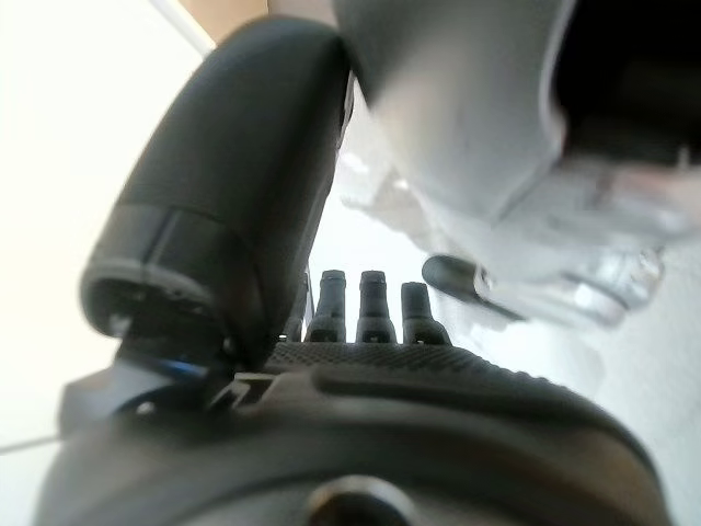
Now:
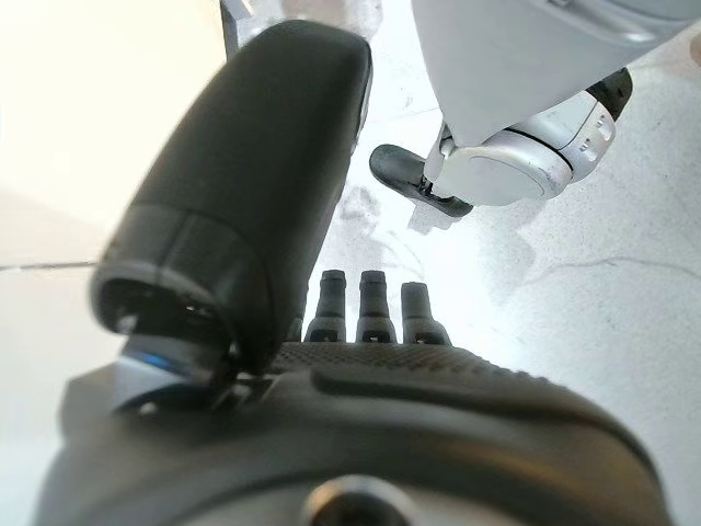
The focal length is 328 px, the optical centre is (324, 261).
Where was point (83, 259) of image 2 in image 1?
hidden
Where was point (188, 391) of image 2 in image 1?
on the gripper
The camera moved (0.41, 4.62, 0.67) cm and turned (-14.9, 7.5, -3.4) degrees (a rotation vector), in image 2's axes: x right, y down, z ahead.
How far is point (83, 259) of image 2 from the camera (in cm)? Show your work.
Same point in image 1: hidden, so can't triangulate
Estimated depth ≈ 31.6 cm
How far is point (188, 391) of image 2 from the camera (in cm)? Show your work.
Same point in image 1: it moves with the camera, so can't triangulate
Estimated depth ≈ 5.6 cm
